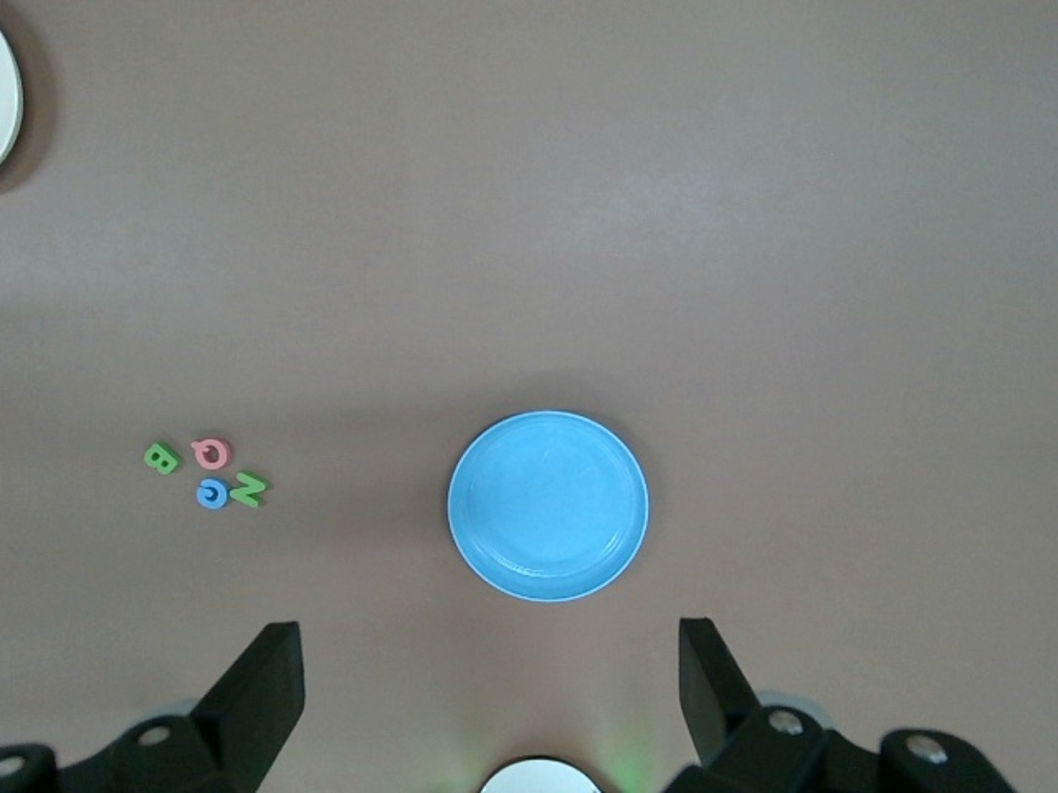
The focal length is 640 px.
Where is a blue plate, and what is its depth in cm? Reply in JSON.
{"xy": [549, 504], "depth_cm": 64.8}
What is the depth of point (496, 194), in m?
0.602
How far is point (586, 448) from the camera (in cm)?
63.7
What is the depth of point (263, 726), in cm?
12.7
